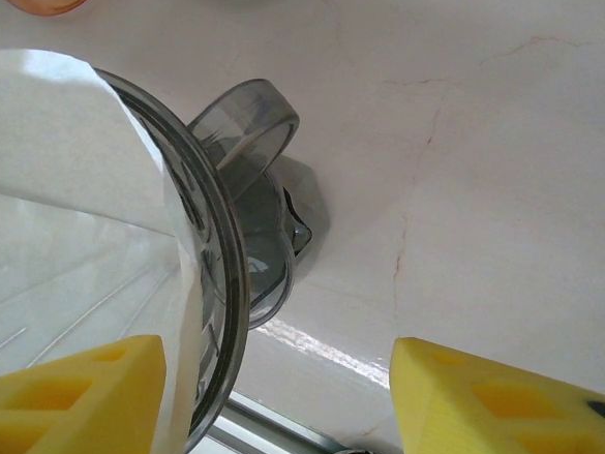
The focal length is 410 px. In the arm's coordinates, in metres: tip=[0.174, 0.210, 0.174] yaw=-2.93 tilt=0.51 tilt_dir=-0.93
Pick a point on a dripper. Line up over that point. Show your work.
Dripper: pixel (228, 242)
Spot straight below the gripper: (335, 263)
Error right in the image: about -0.010 m
Error up in the image: about 0.027 m
Image right, in the arm's axes = (cos(yaw), sin(yaw)) = (cos(-2.93), sin(-2.93)) = (-0.978, -0.210)
Image up, in the arm's axes = (-sin(yaw), cos(yaw)) = (0.210, -0.978)
Move = error right * image right + error up * image up = -0.010 * (-0.978, -0.210) + 0.027 * (0.210, -0.978) = (0.015, -0.024) m
Goal = tip + move = (0.174, 0.210) + (0.015, -0.024) = (0.189, 0.186) m
Length of the move = sqrt(0.015^2 + (-0.024)^2) = 0.028 m
Lined up before moving (within 0.02 m)? 0.028 >= 0.02, so no
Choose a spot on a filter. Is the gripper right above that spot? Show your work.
Filter: pixel (36, 139)
Spot straight below the gripper: (335, 263)
Error right in the image: about -0.065 m
Error up in the image: about 0.052 m
Image right, in the arm's axes = (cos(yaw), sin(yaw)) = (cos(-2.93), sin(-2.93)) = (-0.978, -0.210)
Image up, in the arm's axes = (-sin(yaw), cos(yaw)) = (0.210, -0.978)
Move = error right * image right + error up * image up = -0.065 * (-0.978, -0.210) + 0.052 * (0.210, -0.978) = (0.074, -0.037) m
Goal = tip + move = (0.174, 0.210) + (0.074, -0.037) = (0.248, 0.173) m
Length of the move = sqrt(0.074^2 + (-0.037)^2) = 0.083 m
Lined up (within 0.02 m)? 0.083 >= 0.02, so no
